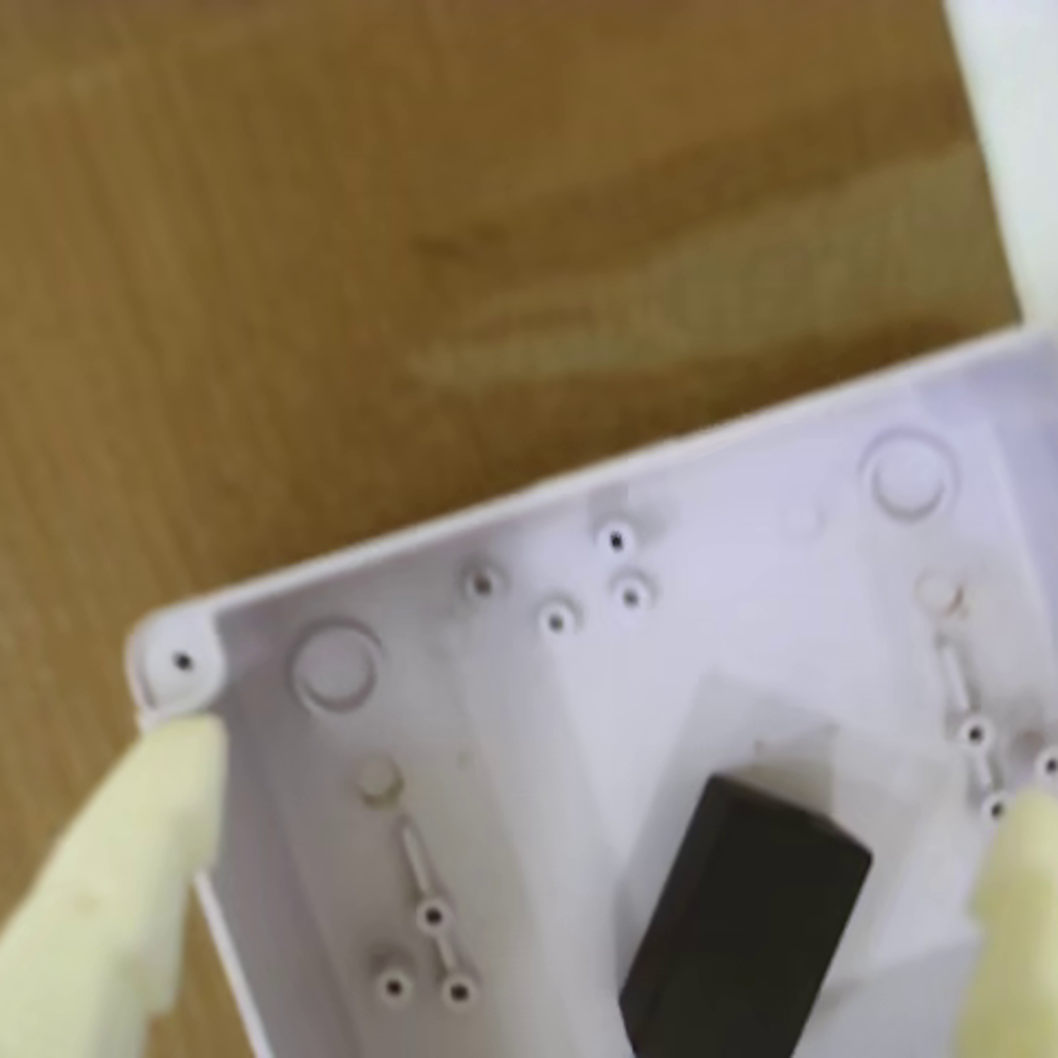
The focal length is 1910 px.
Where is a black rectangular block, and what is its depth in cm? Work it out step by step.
Location: (763, 882)
Edge pixels: (658, 906), (823, 974)
Size in the image = √((823 − 658)² + (974 − 906)²) = 178 px
Actual size ≈ 2.3 cm
Depth = focal length × actual size / size in the image = 1910 × 2.3 / 178 = 24.7 cm
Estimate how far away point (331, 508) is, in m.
0.267
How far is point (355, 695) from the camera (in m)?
0.262
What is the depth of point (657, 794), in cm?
26.2
